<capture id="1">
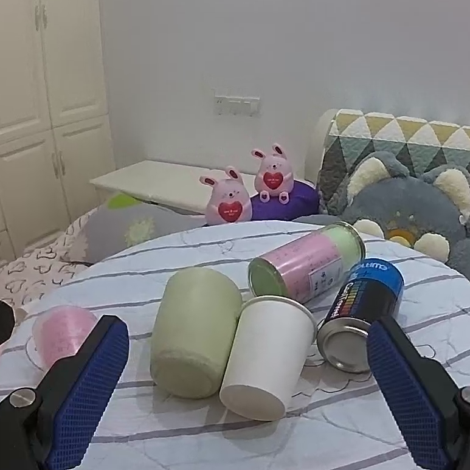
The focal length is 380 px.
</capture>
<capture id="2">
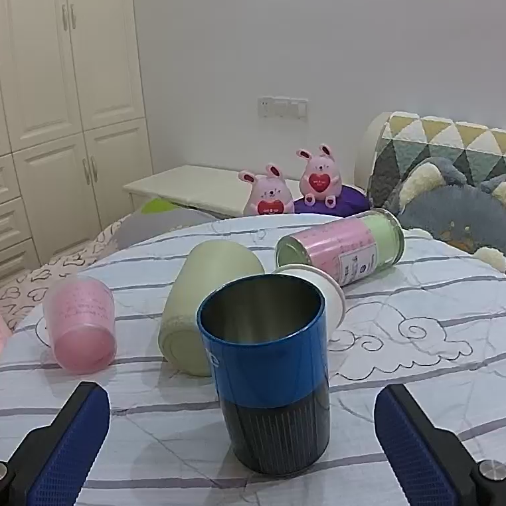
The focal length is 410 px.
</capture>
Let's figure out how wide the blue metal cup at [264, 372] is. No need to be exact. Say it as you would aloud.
sixty millimetres
